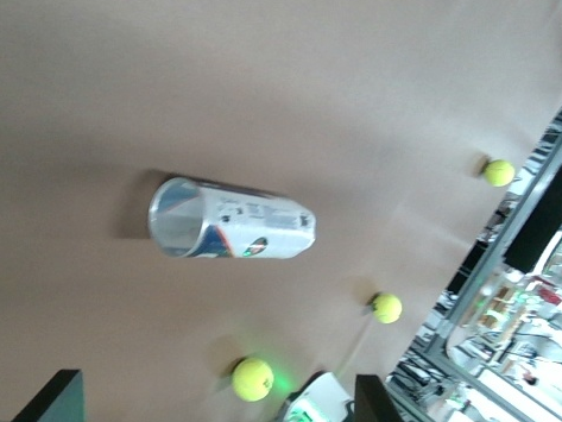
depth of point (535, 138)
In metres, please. ~1.462 metres
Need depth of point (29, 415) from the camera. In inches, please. ~4.5 inches
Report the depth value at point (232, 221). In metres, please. ~0.445 metres
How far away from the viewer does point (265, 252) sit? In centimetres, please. ~51.1 centimetres
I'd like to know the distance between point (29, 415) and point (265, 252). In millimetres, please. ~399 millimetres
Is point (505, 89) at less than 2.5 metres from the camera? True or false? true
